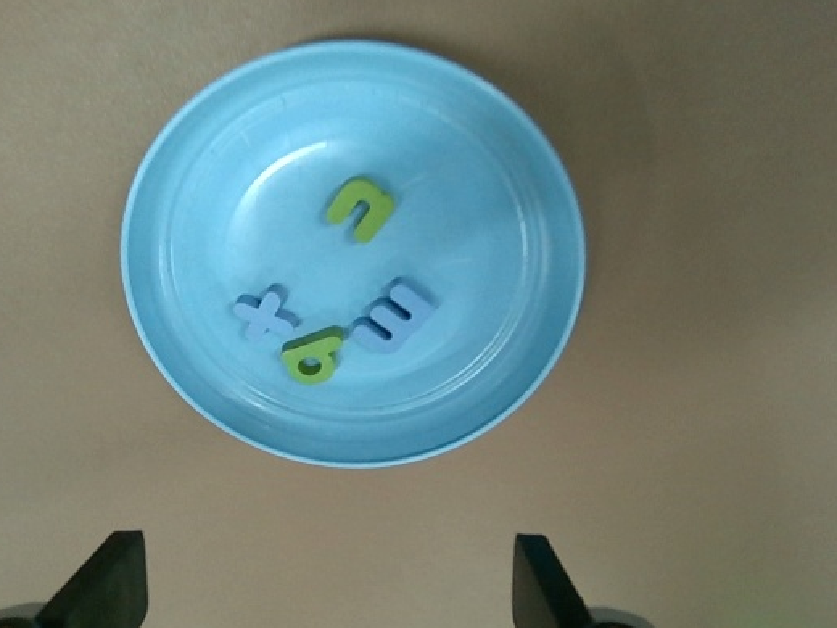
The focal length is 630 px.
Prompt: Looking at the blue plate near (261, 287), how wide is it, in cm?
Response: Around 19.5 centimetres, I'd say.

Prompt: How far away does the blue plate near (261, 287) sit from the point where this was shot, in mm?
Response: The camera is 296 millimetres from the blue plate near (261, 287).

